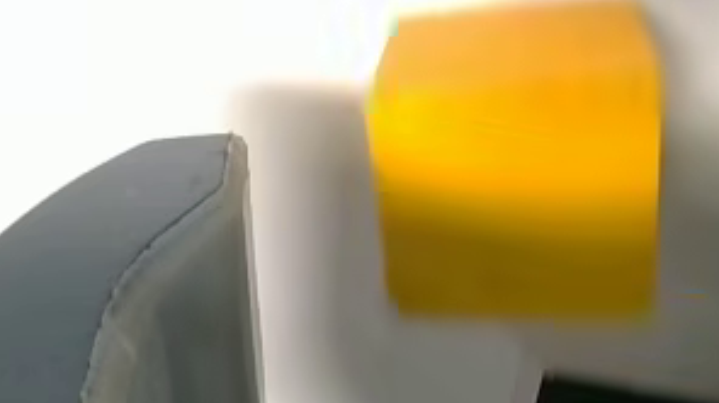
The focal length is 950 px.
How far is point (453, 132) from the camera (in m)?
0.137
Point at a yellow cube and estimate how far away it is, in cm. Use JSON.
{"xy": [511, 115], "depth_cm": 13.4}
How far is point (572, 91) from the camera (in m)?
0.133
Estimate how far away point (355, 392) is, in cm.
21.5
